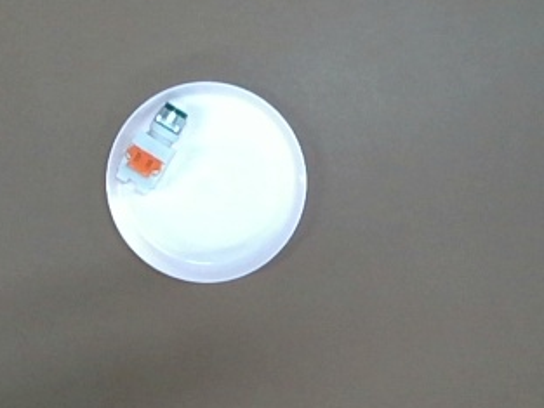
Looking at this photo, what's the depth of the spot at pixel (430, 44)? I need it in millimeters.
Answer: around 634 millimeters
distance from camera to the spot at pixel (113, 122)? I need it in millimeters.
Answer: around 630 millimeters
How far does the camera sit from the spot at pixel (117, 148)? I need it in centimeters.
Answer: around 61 centimeters
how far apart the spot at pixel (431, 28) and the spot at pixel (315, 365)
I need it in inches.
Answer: around 13 inches
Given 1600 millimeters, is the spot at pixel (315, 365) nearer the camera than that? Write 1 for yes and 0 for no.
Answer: 1
